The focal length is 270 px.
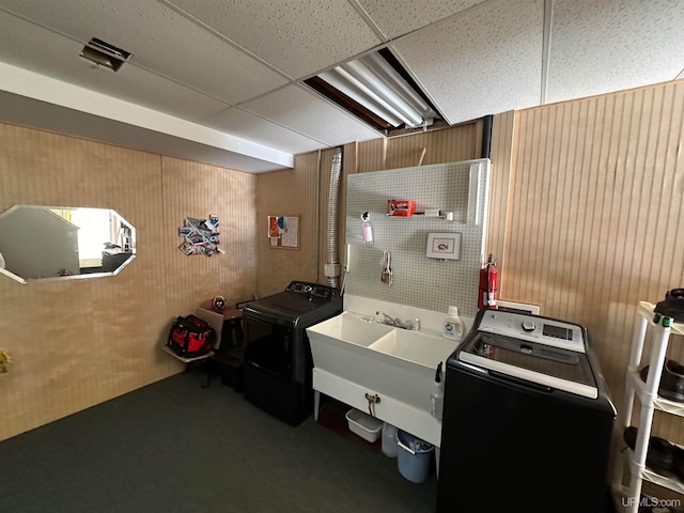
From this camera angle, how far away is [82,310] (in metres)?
2.30

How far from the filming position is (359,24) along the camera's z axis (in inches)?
43.6

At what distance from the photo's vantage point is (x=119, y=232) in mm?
2453

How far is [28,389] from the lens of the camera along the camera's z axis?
2.07 meters

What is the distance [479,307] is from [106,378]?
3224mm

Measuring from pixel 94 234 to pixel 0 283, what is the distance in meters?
0.63

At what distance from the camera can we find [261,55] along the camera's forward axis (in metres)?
1.33

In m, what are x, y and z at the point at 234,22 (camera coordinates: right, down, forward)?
(-0.44, -0.97, 1.12)

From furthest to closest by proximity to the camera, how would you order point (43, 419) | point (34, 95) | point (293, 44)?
point (43, 419)
point (34, 95)
point (293, 44)

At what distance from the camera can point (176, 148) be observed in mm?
2434

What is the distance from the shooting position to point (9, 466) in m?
1.78

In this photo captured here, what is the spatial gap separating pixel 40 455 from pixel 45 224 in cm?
165

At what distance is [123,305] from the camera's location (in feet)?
8.28

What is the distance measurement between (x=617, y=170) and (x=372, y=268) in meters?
1.63

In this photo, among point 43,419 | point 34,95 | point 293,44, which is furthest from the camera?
point 43,419

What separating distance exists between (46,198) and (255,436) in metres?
2.45

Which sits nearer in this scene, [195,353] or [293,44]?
[293,44]

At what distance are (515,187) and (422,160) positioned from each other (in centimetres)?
71

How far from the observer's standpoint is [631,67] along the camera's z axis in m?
1.29

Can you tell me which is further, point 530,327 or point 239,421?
point 239,421

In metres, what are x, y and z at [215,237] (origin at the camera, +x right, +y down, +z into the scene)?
(-1.47, -0.22, 3.14)

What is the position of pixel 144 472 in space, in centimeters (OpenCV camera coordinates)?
(-128, 141, 175)

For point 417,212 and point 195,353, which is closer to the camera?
point 417,212
